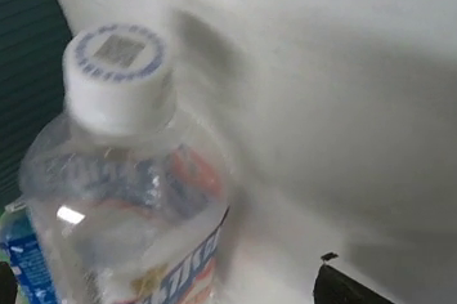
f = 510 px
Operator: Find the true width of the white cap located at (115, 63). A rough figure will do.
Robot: Approximately 0.03 m.
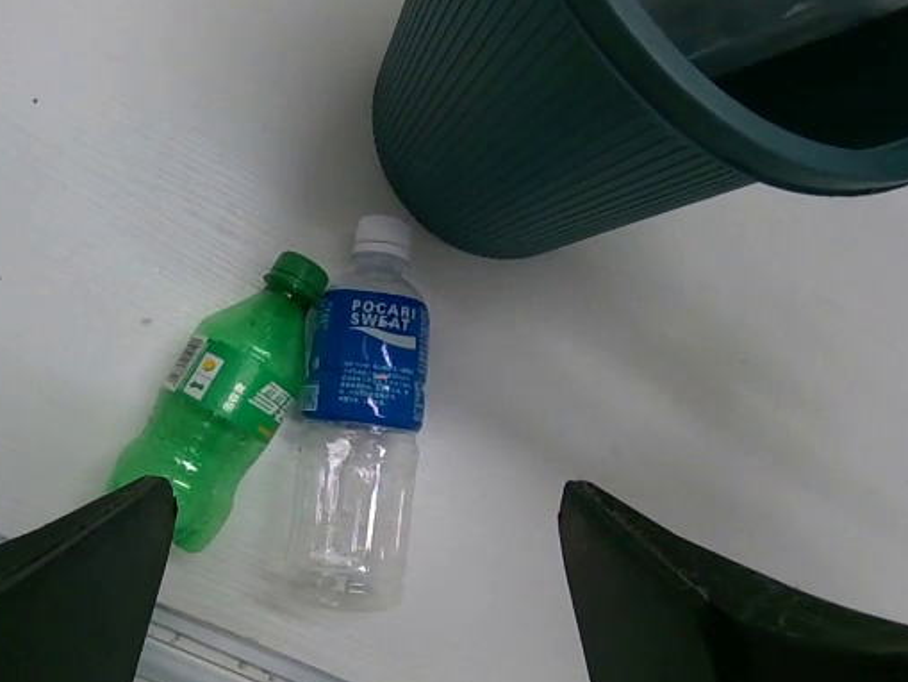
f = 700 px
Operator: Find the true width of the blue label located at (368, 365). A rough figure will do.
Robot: Approximately 0.06 m.
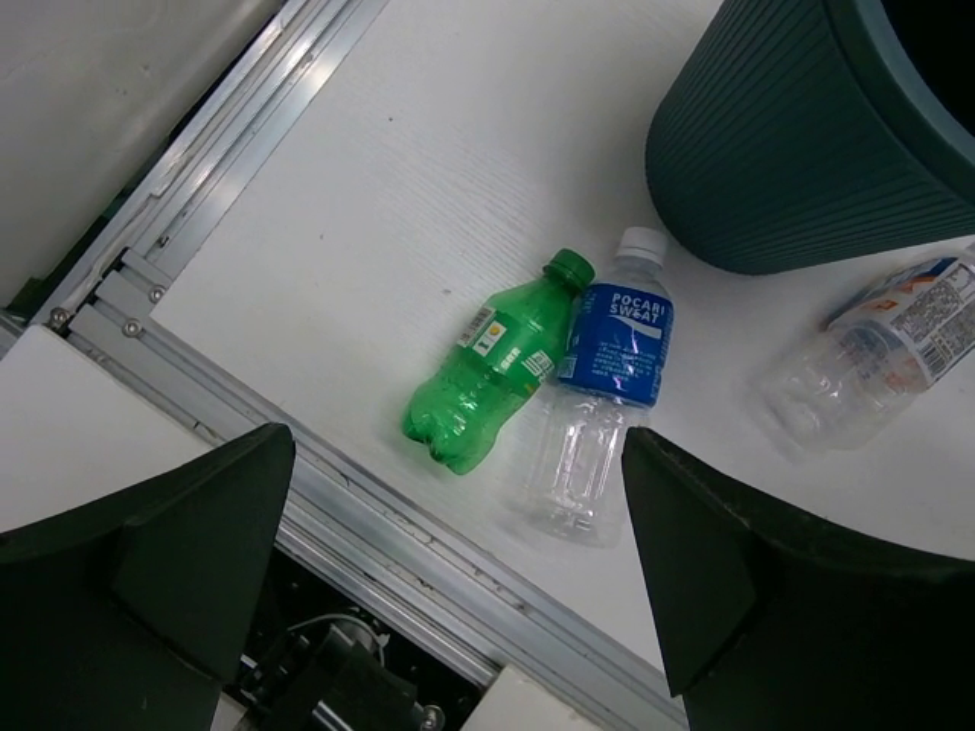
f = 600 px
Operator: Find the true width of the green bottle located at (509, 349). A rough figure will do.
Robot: Approximately 0.06 m.
